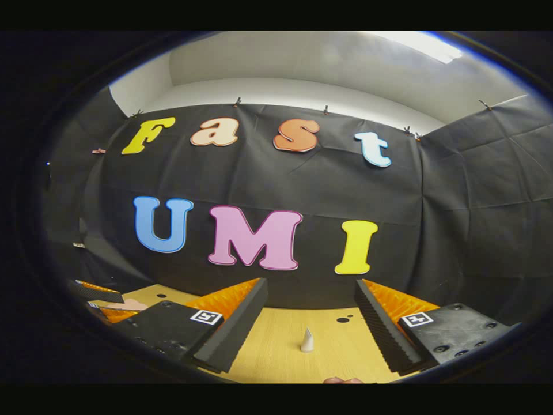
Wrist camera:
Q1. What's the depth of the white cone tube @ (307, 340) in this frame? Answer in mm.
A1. 358 millimeters

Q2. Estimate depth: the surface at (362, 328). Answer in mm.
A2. 504 millimeters

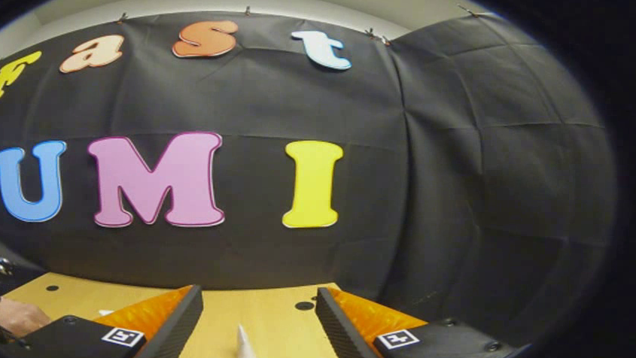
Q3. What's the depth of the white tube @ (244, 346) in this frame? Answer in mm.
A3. 298 millimeters

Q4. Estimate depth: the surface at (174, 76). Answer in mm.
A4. 462 millimeters

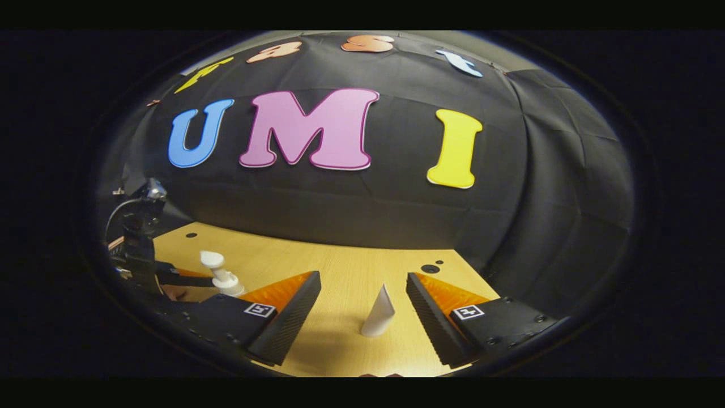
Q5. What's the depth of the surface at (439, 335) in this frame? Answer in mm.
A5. 61 millimeters

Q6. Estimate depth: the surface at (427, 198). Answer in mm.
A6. 492 millimeters

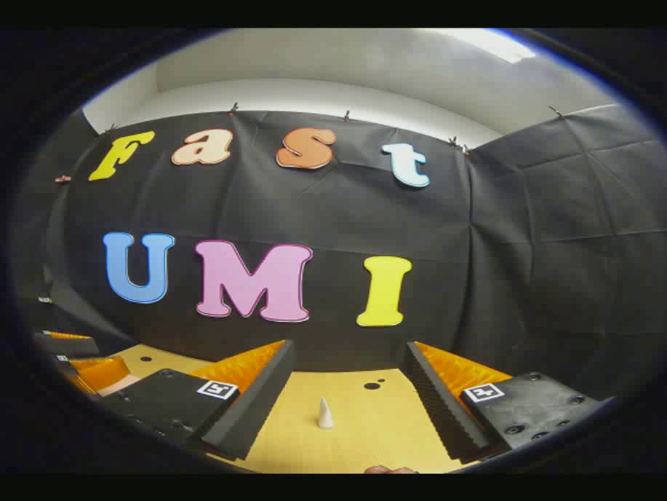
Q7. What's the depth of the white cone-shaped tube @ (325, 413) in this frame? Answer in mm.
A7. 380 millimeters

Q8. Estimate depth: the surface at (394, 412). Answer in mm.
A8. 462 millimeters

